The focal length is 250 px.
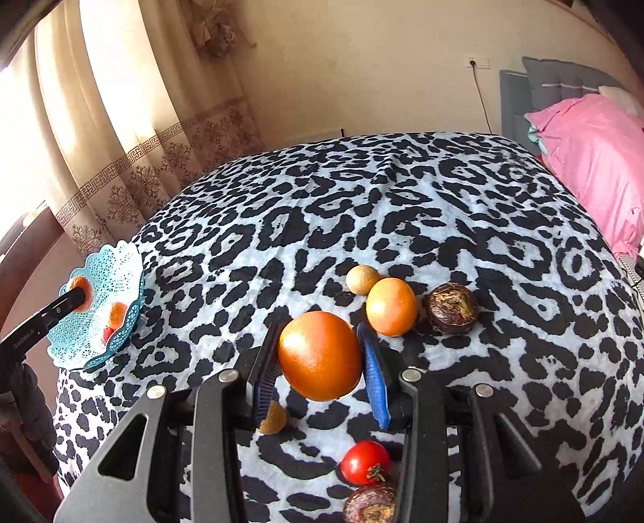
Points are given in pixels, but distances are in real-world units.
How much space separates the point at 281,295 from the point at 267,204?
16.5 cm

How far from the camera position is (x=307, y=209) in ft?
0.998

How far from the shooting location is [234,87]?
124.4 centimetres

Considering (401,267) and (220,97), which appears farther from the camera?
(220,97)

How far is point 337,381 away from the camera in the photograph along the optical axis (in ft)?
0.308

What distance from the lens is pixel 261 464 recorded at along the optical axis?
12.8cm

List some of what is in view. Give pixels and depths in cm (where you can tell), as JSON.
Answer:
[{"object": "red tomato", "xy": [365, 463], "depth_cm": 10.1}, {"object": "small tan fruit", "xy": [361, 279], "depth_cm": 19.8}, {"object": "dark brown fruit", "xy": [452, 307], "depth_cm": 15.6}, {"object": "basket", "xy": [101, 310]}, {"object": "leopard-print blanket", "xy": [403, 209], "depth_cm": 26.5}]

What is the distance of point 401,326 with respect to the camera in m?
0.159

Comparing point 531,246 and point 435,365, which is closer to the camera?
point 435,365

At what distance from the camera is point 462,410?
0.062 m

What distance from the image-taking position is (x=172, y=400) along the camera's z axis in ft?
0.214

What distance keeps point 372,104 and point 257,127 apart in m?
0.799

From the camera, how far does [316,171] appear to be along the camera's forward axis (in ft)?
1.282

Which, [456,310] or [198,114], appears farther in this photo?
[198,114]

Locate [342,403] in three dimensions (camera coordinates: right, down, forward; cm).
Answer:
(1.6, 9.5, 15.1)

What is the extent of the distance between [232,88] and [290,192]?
1.467 m

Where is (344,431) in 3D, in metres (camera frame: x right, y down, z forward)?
(0.016, 0.110, 0.137)

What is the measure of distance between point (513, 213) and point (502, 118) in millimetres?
1553
